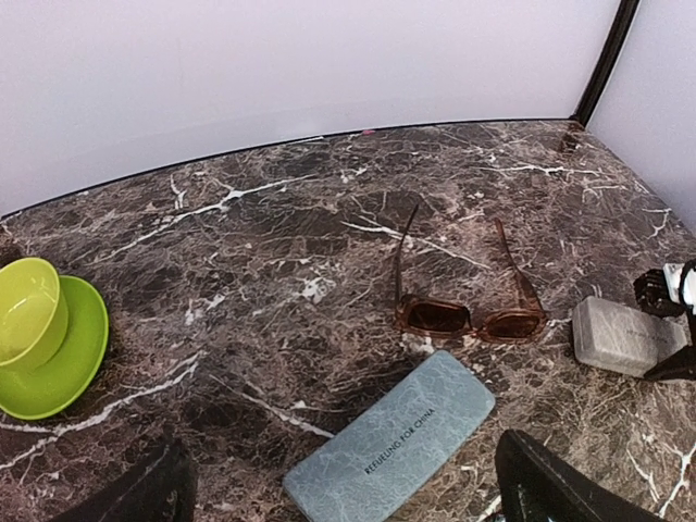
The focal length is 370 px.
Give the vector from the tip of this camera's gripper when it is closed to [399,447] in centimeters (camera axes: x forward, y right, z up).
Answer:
(13.7, 3.9, -7.1)

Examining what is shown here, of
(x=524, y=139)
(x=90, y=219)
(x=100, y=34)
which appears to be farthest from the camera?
(x=524, y=139)

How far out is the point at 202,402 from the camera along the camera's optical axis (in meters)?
0.270

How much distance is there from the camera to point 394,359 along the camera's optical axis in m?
0.310

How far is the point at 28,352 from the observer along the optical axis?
221 mm

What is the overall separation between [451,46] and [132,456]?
2.123 ft

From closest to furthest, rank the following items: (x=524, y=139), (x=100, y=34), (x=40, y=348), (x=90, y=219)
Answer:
(x=40, y=348), (x=100, y=34), (x=90, y=219), (x=524, y=139)

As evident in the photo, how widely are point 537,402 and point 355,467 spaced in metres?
0.181

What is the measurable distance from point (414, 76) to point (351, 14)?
15.1 centimetres

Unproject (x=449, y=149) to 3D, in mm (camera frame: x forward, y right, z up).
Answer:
(527, 166, 169)

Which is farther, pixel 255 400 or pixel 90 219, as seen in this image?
pixel 90 219

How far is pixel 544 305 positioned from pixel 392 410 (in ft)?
0.725

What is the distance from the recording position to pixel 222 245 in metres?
0.375

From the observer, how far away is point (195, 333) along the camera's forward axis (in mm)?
309

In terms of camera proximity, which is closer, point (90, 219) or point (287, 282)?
point (287, 282)

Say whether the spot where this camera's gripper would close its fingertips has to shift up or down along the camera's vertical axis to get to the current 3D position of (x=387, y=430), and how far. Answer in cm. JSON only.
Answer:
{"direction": "down", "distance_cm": 6.1}

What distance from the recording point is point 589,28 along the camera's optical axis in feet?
1.766

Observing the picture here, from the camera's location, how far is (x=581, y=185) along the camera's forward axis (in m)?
0.514

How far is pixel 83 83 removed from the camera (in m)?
0.341

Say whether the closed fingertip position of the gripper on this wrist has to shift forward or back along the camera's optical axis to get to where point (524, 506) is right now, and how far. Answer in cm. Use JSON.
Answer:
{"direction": "back", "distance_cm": 1.7}

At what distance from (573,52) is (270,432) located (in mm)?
834

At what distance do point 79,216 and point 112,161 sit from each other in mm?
97

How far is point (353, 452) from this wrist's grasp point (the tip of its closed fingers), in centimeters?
15.1

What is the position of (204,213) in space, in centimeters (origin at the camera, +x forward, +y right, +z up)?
(40.2, -15.1, 5.5)

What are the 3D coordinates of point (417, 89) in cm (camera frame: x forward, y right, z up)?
(54.1, 12.4, 27.4)

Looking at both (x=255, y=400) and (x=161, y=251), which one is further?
(x=161, y=251)

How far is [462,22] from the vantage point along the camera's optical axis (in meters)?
0.467
